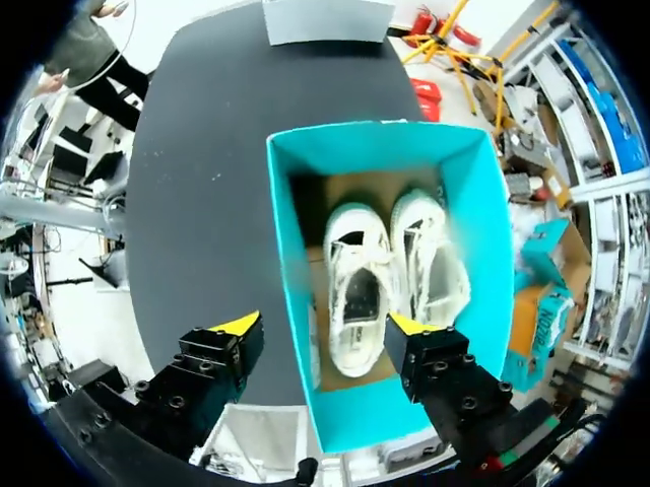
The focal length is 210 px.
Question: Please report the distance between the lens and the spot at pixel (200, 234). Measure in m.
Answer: 0.332

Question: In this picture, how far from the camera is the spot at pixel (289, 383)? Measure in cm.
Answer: 33.4

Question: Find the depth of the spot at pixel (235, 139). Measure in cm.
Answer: 34.1

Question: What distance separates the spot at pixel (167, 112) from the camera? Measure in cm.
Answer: 33.1

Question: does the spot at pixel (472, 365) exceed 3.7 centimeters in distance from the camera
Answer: Yes

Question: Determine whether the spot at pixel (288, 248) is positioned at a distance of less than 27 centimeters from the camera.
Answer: Yes

